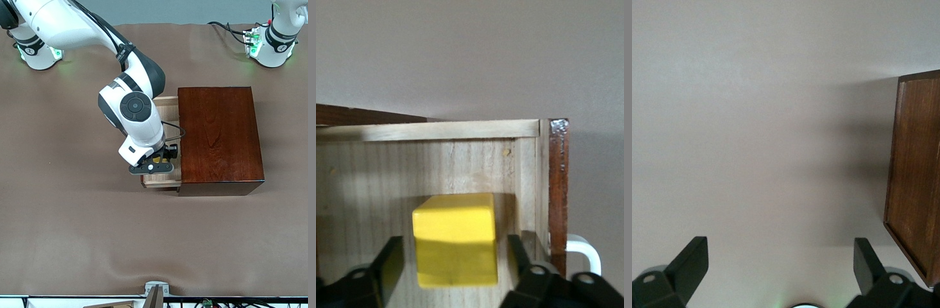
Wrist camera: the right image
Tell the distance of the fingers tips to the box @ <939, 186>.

31.6 cm.

